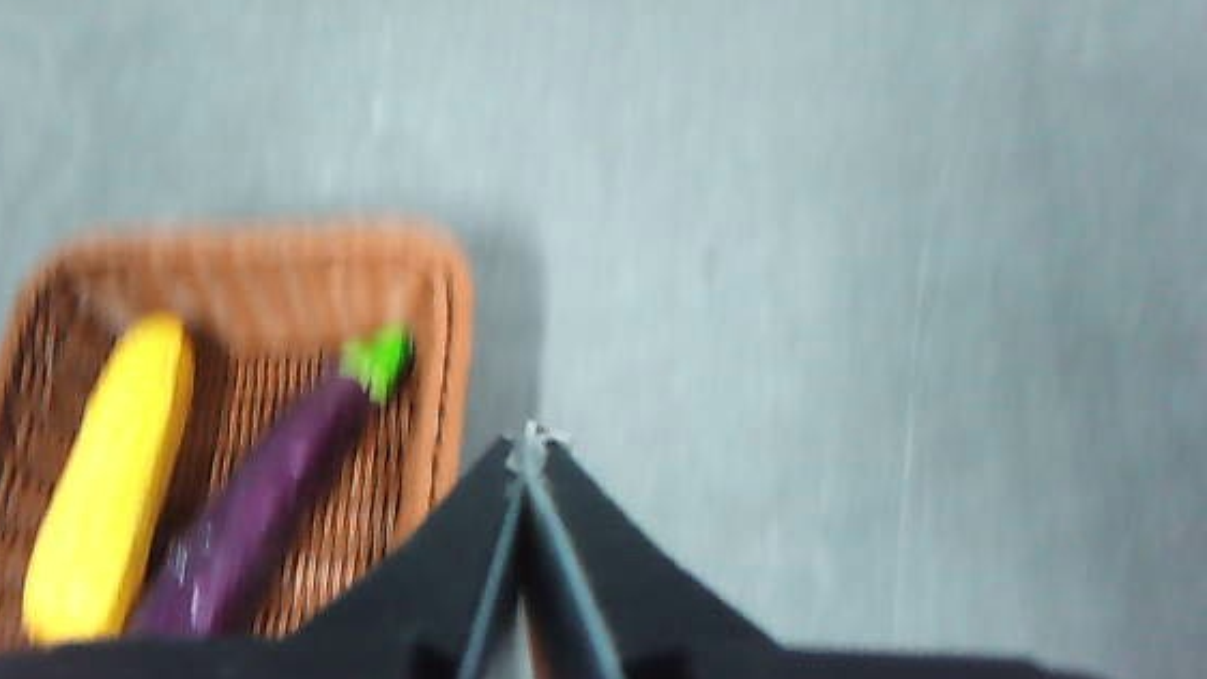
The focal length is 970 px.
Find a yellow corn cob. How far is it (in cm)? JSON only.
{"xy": [82, 583], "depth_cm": 35.0}
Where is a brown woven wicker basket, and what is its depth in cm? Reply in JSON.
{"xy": [269, 299], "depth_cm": 41.6}
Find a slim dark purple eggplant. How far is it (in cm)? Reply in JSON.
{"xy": [207, 589], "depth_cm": 34.4}
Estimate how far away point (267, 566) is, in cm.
35.3
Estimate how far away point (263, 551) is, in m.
0.353
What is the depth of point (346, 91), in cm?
51.3
